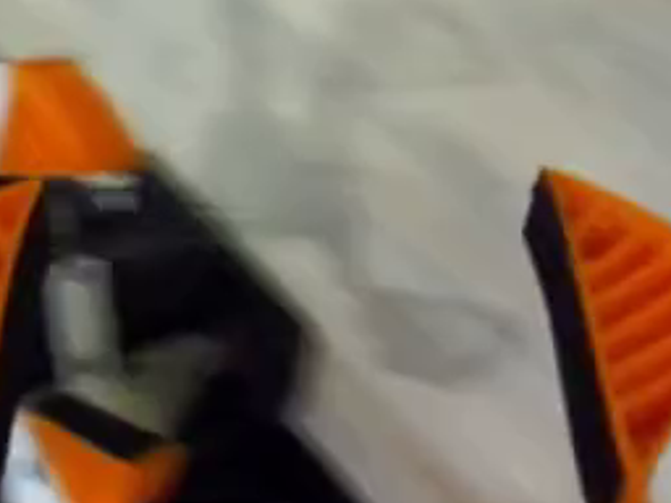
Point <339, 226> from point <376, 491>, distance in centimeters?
Roughly 14.4 cm
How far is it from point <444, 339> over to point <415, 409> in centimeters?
Roughly 4.8 cm
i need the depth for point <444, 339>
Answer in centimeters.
Roughly 44.5 cm
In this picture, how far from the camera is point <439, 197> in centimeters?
Roughly 42.2 cm
